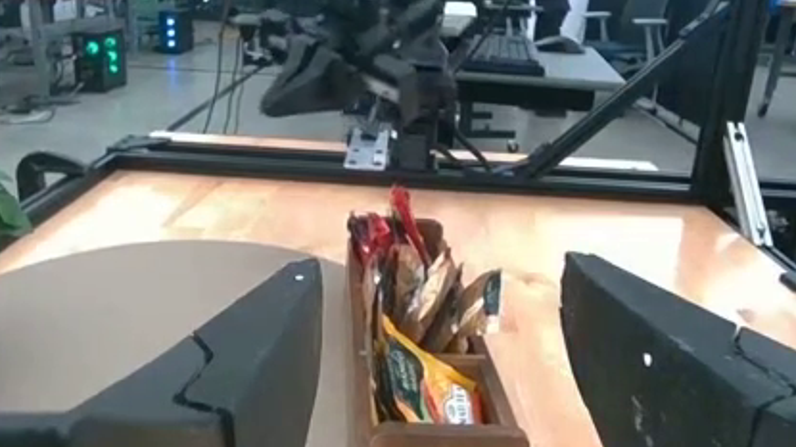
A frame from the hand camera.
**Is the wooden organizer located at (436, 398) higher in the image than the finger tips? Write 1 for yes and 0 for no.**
0

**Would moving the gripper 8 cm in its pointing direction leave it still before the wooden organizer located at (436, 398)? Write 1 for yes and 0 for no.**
1

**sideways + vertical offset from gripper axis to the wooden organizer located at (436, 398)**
1.7 cm to the right / 15.6 cm down

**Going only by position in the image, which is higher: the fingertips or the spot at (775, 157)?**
the spot at (775, 157)

